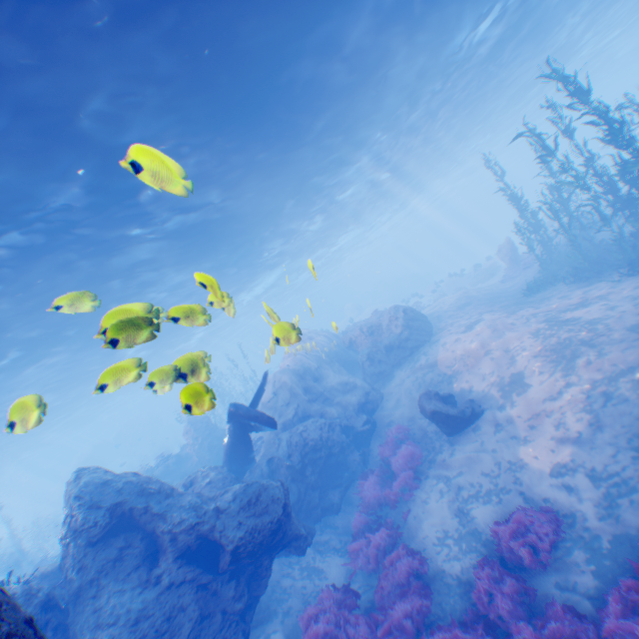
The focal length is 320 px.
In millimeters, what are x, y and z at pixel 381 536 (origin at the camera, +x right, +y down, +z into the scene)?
(1973, 6866, 10102)

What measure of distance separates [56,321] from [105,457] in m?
44.0

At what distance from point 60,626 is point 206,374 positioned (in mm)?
8609

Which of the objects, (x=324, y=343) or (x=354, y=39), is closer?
(x=354, y=39)

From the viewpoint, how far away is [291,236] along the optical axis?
27.0 metres

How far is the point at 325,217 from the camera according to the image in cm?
2792

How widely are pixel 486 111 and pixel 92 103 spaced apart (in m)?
30.6

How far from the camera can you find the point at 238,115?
11.4 meters

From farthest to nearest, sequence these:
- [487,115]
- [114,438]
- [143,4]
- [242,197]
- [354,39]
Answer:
[114,438] → [487,115] → [242,197] → [354,39] → [143,4]

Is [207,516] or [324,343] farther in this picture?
[324,343]

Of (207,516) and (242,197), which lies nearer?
(207,516)

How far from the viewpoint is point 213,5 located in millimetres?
7746

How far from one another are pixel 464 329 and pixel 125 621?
15654 mm

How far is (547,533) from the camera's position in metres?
7.28

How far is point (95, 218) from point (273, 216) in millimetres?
11088

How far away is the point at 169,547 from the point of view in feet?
27.7

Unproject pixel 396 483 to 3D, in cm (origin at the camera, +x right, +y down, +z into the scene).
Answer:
(276, 587, 1141)

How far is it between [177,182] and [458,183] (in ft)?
196

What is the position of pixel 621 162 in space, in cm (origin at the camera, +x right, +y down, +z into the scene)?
(1059, -551, 1120)

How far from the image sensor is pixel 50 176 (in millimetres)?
9289

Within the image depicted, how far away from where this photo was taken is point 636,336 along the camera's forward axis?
8789 millimetres

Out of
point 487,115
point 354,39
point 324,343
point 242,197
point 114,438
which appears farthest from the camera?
point 114,438

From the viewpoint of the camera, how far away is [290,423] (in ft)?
51.9
